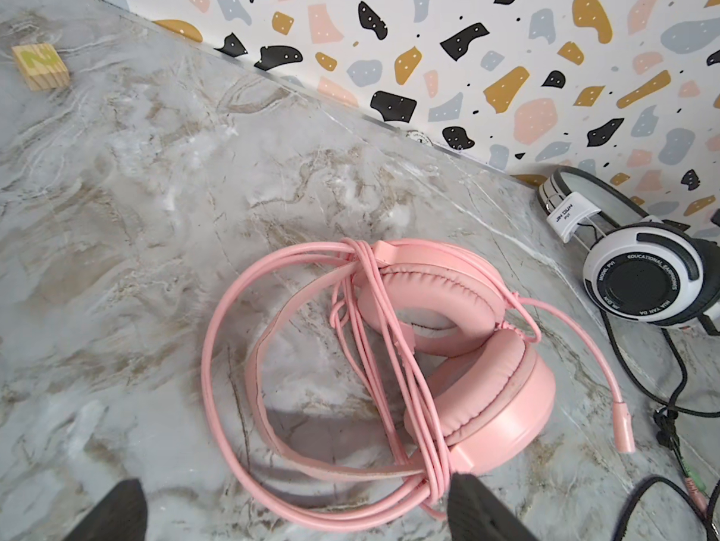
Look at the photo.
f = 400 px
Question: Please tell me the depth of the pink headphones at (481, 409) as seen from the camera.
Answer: 23.3 cm

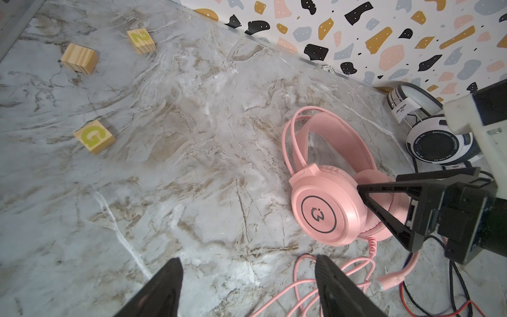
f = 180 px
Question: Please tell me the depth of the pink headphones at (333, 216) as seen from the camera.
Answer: 22.9 cm

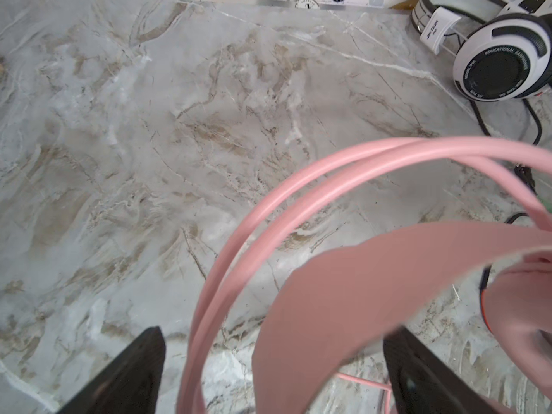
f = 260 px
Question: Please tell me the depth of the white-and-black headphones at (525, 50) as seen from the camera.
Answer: 30.8 cm

